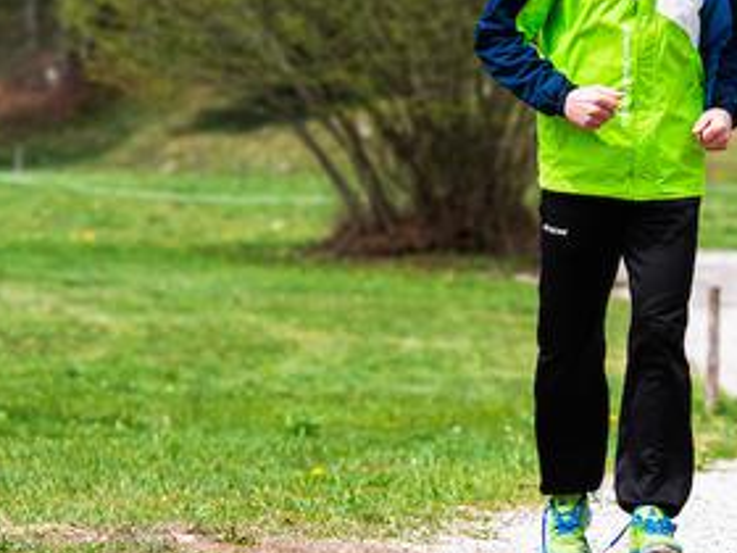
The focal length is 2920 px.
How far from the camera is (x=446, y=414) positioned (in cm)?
1744

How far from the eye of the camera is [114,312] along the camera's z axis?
26149 millimetres

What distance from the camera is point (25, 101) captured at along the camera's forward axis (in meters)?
70.2

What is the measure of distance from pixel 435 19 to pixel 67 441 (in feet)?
60.6

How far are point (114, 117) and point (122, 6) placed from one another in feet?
113

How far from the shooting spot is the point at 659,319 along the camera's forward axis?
8652 millimetres

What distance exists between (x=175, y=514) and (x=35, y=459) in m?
3.47

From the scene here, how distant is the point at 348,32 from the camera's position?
3364 cm

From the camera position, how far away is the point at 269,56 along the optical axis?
111ft

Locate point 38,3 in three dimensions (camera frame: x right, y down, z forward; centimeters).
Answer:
(-832, -688, 7435)

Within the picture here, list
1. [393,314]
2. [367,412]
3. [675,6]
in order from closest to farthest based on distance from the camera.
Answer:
[675,6] → [367,412] → [393,314]

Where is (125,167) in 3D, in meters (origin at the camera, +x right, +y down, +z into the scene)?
(-5.29, -2.38, 64.15)

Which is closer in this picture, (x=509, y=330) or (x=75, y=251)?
(x=509, y=330)

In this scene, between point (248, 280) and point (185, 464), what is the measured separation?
60.9 ft

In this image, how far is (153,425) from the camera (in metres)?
16.4

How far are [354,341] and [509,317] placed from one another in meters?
3.63

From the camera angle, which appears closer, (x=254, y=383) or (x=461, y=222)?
(x=254, y=383)

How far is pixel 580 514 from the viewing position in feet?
29.2

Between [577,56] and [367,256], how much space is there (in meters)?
27.7

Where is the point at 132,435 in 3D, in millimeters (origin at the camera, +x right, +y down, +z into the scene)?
(-1235, 836, 15552)

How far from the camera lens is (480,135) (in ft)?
114

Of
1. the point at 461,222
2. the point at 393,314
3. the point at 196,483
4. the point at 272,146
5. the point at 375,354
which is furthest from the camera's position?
the point at 272,146

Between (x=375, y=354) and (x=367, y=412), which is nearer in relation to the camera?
(x=367, y=412)
